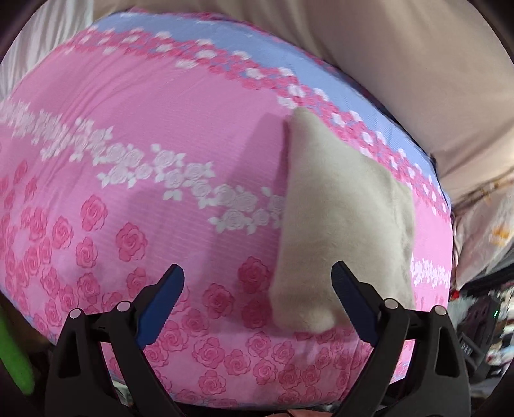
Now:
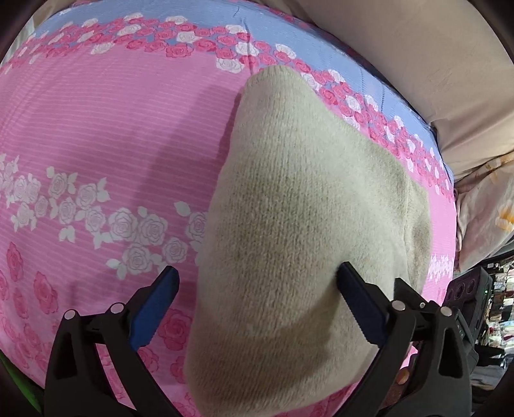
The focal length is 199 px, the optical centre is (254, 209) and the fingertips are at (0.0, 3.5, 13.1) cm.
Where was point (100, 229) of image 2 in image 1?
[206, 195]
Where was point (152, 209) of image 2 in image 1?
[246, 188]
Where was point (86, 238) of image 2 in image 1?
[191, 200]
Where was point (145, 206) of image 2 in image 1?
[242, 185]
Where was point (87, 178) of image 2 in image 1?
[194, 158]
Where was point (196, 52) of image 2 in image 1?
[263, 88]
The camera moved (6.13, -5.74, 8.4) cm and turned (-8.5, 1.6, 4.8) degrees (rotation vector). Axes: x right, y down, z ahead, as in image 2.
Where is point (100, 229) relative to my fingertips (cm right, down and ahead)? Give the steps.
Match in image 1: (206, 195)
Lens distortion: too large to triangulate
Estimated depth ~ 12.2 cm
Right of the camera ~ -12.3 cm
Down from the camera ~ 1.5 cm
From the fingertips = (right, down, depth) - fingertips = (-12.3, 1.5, 12.2) - (0.0, 3.5, 13.1) = (-12.3, -2.0, -0.9) cm
Is that point where the fingertips would close? no
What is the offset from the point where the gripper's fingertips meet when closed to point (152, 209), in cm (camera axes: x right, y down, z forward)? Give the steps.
Match in image 1: (246, 188)
Lens distortion: too large to triangulate
Estimated depth ~ 14.2 cm
Right of the camera ~ -8.1 cm
Down from the camera ~ 0.0 cm
From the fingertips = (right, down, depth) - fingertips = (-8.1, 0.0, 14.2) - (0.0, 3.5, 13.1) = (-8.1, -3.5, 1.1) cm
Is that point where the fingertips would close? no
